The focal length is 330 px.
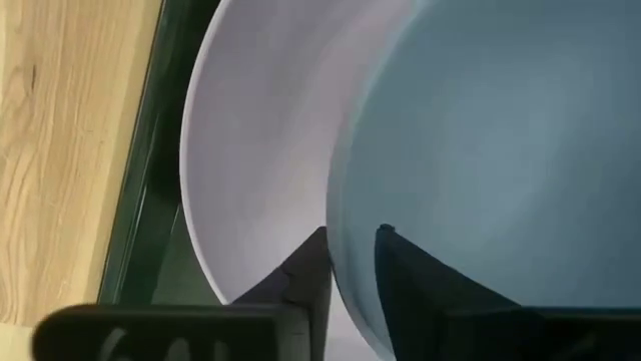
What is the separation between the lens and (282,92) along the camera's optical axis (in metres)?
0.13

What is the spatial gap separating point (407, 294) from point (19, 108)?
16.4 centimetres

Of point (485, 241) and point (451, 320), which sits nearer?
point (451, 320)

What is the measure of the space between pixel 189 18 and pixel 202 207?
0.07 m

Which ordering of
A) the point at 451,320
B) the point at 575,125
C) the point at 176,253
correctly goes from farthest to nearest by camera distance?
the point at 176,253 > the point at 575,125 > the point at 451,320

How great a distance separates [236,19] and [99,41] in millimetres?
66

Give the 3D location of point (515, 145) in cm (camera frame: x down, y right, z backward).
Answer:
(-1.6, 8.5, -14.2)

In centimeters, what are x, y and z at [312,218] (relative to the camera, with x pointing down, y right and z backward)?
(1.8, -0.4, -16.1)

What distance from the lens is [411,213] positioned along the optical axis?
0.13 meters

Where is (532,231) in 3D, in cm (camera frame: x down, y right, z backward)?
(2.2, 9.5, -14.6)

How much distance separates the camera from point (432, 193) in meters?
0.14

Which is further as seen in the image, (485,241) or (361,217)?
(485,241)

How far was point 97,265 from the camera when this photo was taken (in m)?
0.16

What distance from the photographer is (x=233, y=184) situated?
0.444 ft

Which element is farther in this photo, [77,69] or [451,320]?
[77,69]

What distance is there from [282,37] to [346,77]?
3.2 cm

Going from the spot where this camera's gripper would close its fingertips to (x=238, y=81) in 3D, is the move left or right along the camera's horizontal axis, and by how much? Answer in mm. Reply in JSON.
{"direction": "left", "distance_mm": 40}

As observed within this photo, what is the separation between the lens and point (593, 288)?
0.14m

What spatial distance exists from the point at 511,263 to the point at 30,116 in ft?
0.70

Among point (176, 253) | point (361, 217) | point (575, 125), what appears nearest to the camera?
point (361, 217)

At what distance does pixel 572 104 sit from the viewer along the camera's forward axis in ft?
0.44

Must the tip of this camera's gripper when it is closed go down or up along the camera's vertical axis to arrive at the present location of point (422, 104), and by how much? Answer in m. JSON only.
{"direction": "up", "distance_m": 0.048}

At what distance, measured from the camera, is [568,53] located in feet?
0.41

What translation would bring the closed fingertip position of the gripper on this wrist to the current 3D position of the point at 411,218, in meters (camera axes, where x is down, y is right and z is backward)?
(-0.004, 0.025, -0.022)

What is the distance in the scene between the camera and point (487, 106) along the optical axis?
0.440ft

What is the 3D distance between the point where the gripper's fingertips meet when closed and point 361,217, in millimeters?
8

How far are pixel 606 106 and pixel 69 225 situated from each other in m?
0.24
